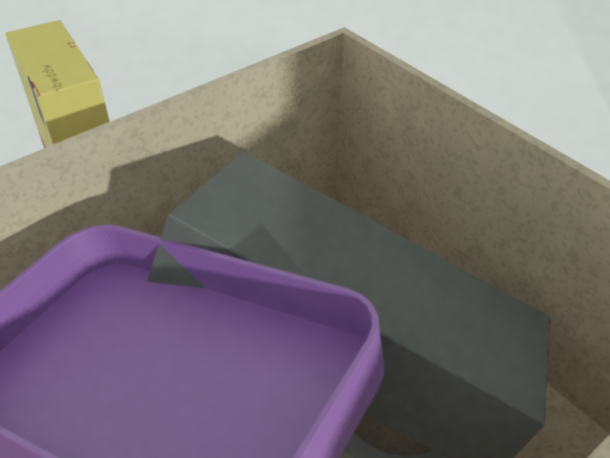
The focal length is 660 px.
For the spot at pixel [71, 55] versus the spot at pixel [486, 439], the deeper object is the spot at pixel [71, 55].
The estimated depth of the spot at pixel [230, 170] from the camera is 385mm.
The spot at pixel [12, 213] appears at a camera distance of 369mm.
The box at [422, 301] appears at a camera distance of 354mm.
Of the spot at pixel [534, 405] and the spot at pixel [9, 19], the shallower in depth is the spot at pixel [534, 405].
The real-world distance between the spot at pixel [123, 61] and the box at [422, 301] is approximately 1974mm.
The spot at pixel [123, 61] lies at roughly 2128mm from the camera.
